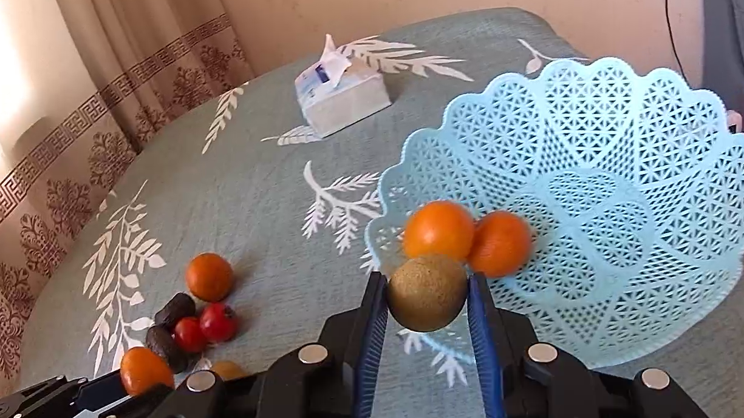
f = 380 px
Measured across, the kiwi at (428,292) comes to 0.025 meters.
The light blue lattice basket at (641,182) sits 0.212 meters from the camera.
